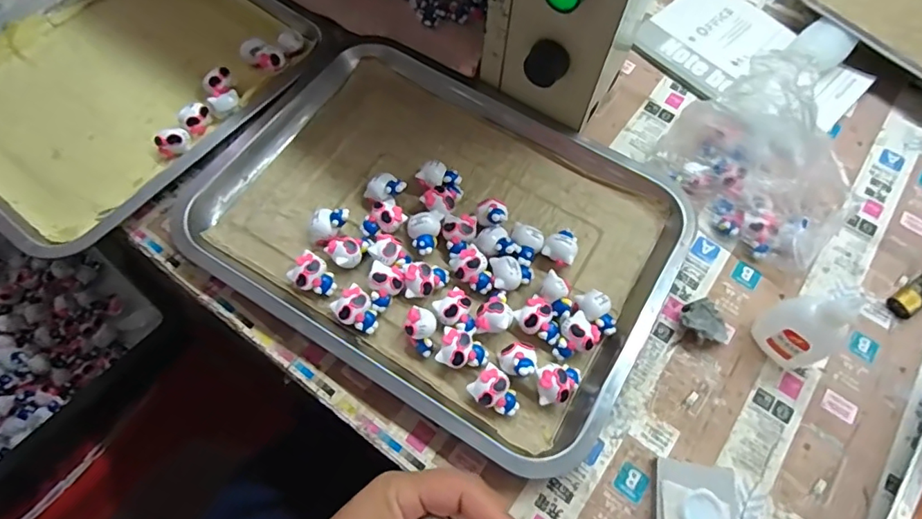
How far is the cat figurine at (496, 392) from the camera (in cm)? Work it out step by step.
Endpoints: (477, 375), (516, 411)
Real span ≈ 3.6 cm
Span in the image = √((516 - 477)² + (411 - 375)²) = 53 px
Focal length ≈ 530 px
Depth = focal length × real span / span in the image = 530 × 3.6 / 53 = 36.0 cm
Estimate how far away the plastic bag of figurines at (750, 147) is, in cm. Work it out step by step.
Endpoints: (685, 107), (816, 256)
Real span ≈ 15.5 cm
Span in the image = √((816 - 685)² + (256 - 107)²) = 198 px
Depth = focal length × real span / span in the image = 530 × 15.5 / 198 = 41.5 cm
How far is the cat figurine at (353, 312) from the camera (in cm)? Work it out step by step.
Endpoints: (340, 295), (376, 328)
Real span ≈ 3.5 cm
Span in the image = √((376 - 340)² + (328 - 295)²) = 49 px
Depth = focal length × real span / span in the image = 530 × 3.5 / 49 = 37.9 cm
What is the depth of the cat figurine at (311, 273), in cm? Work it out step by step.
Endpoints: (294, 260), (336, 287)
Real span ≈ 3.6 cm
Span in the image = √((336 - 294)² + (287 - 260)²) = 50 px
Depth = focal length × real span / span in the image = 530 × 3.6 / 50 = 38.2 cm
